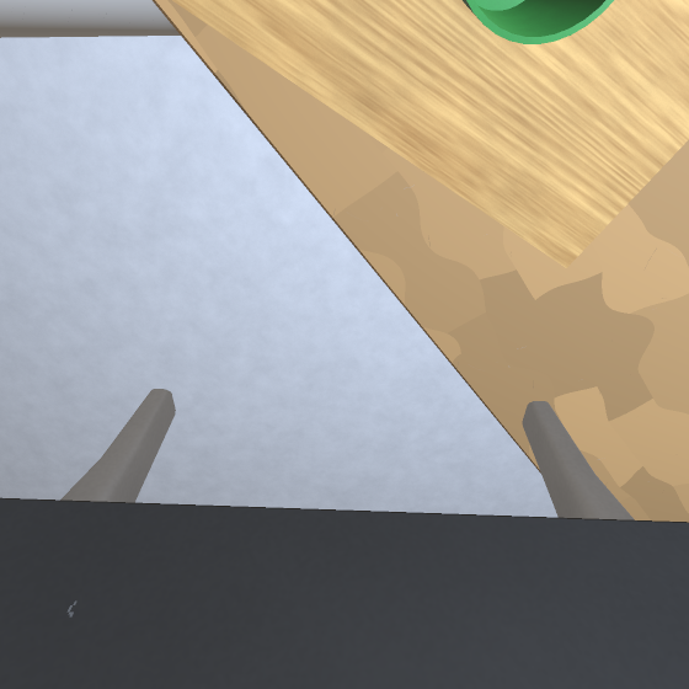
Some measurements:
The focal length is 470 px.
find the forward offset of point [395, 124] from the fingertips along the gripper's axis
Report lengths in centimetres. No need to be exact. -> Something like 26 centimetres.
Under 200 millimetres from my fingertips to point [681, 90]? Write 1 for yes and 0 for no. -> 0
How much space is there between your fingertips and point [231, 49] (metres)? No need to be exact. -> 0.28 metres, roughly.
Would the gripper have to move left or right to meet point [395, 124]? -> From what I can see, right.
